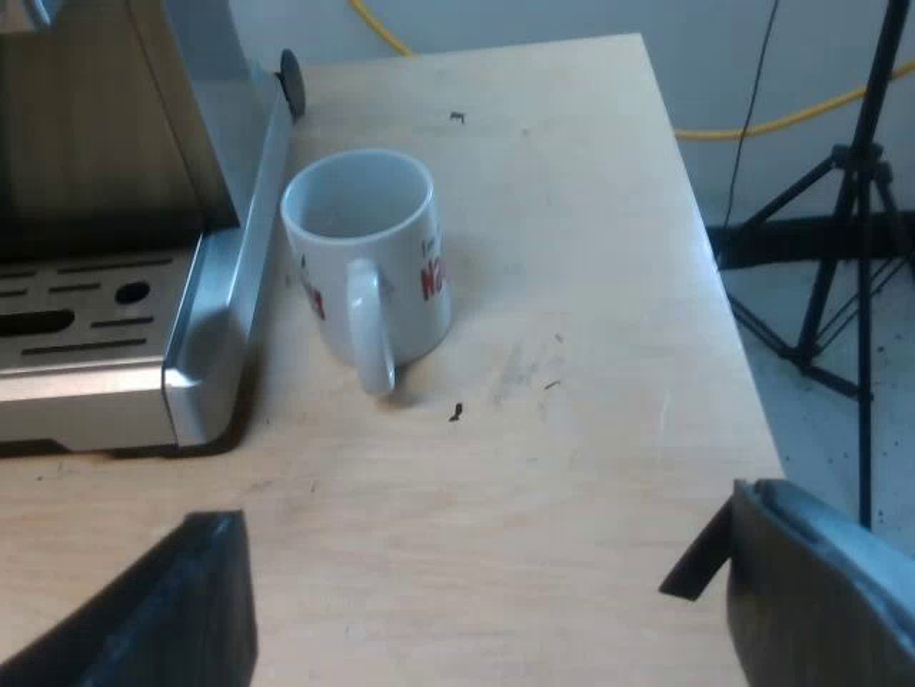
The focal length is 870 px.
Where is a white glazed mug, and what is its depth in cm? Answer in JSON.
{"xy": [365, 258], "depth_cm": 44.1}
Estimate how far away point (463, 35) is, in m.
1.206
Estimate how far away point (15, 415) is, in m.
0.445
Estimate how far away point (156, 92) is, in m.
0.462
